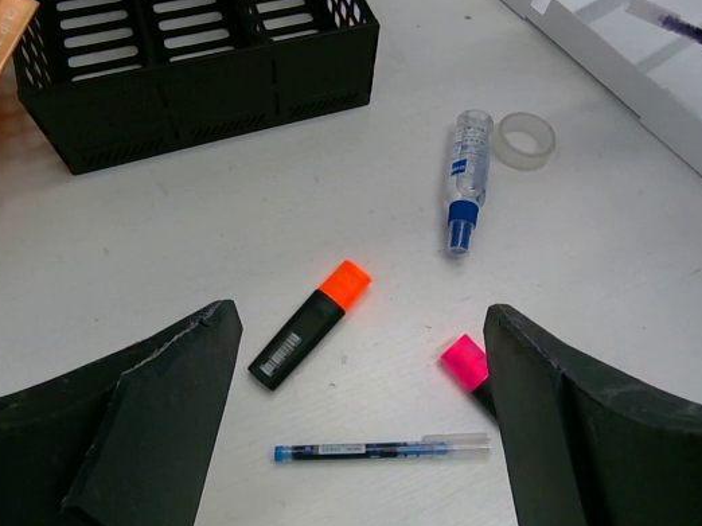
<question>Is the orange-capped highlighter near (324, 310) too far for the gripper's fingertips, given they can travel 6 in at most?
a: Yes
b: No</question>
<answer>a: Yes</answer>
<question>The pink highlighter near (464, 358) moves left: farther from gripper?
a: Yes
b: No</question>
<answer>b: No</answer>
